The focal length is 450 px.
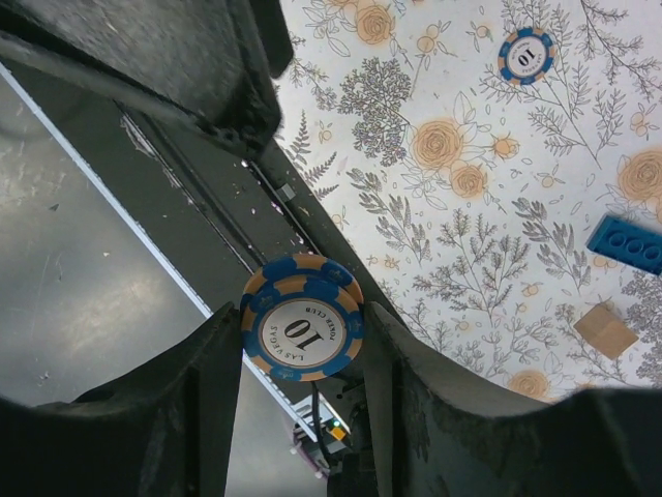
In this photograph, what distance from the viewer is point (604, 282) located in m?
0.412

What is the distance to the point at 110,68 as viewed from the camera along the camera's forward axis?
0.266 feet

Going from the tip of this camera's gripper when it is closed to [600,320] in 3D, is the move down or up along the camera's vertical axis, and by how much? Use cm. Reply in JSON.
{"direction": "down", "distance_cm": 4.3}

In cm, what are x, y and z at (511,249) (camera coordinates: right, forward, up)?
(15.9, 40.5, -0.1)

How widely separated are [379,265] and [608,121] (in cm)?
21.6

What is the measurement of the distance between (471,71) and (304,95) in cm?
13.1

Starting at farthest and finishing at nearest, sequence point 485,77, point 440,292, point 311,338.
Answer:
point 440,292 → point 485,77 → point 311,338

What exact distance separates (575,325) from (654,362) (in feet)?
0.292

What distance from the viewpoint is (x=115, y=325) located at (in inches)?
17.63

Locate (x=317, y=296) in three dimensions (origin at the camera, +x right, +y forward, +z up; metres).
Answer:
(-0.005, 0.138, -0.015)

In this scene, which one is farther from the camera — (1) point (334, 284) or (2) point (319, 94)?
(2) point (319, 94)

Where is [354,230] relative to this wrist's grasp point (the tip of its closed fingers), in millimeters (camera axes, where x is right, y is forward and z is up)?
(30, 256, 36)

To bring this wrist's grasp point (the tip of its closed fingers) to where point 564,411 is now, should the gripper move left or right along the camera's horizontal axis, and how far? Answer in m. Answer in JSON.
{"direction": "right", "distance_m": 0.027}

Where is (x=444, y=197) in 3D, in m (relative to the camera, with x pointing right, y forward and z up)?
(0.096, 0.391, 0.044)

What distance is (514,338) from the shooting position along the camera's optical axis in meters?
0.436

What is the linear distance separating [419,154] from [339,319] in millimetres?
267

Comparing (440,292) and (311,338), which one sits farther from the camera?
(440,292)

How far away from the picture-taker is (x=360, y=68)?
0.357 m

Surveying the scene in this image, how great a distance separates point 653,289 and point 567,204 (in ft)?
0.382

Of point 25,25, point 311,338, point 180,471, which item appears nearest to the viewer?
point 180,471

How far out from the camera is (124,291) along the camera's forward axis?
0.434 meters

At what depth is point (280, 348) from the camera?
9.7 centimetres

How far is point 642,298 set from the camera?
1.363ft

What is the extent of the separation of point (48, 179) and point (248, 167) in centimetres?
18.9

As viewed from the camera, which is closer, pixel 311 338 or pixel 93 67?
pixel 93 67

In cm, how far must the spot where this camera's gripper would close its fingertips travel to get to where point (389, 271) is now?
27.6

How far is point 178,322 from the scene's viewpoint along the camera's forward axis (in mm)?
444
